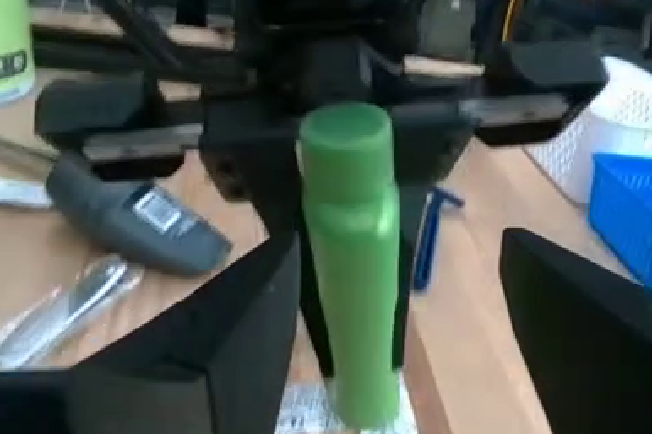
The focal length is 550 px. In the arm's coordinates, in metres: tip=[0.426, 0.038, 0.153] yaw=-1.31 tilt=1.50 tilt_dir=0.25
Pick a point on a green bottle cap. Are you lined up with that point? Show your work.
Green bottle cap: pixel (348, 157)
Spot straight below the gripper: below the image
Offset right in the image ≈ -0.014 m
Offset up in the image ≈ 0.021 m
Image right, in the arm's axes = (cos(yaw), sin(yaw)) = (cos(-1.31), sin(-1.31)) = (0.258, -0.966)
Image up, in the arm's axes = (-sin(yaw), cos(yaw)) = (0.966, 0.258)
Move = offset right × image right + offset up × image up = -0.014 × (0.258, -0.966) + 0.021 × (0.966, 0.258) = (0.017, 0.019) m
Goal = tip + move = (0.426, 0.038) + (0.017, 0.019) = (0.443, 0.057) m
Length of the move = √(0.017² + 0.019²) = 0.025 m
Lined up (within 0.02 m)? 0.025 ≥ 0.02, so no
